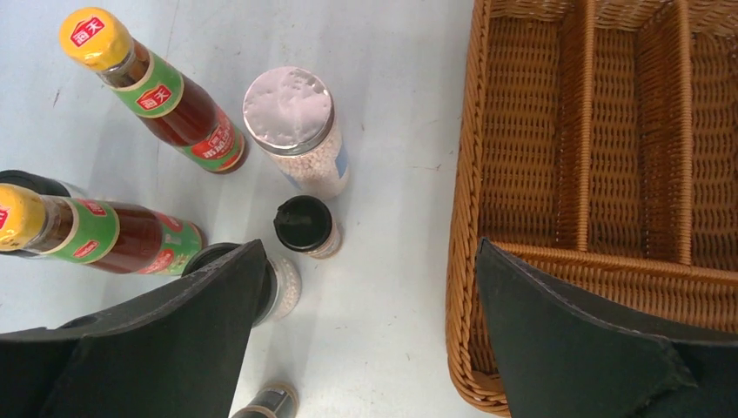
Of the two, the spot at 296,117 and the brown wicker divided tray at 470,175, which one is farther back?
the brown wicker divided tray
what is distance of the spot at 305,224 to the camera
0.27 meters
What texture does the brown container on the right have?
It has a woven, wicker-like texture.
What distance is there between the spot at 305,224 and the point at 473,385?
0.17 meters
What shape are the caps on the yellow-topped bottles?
The caps are round.
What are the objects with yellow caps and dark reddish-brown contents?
Bottles of sauce
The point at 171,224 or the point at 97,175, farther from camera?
the point at 97,175
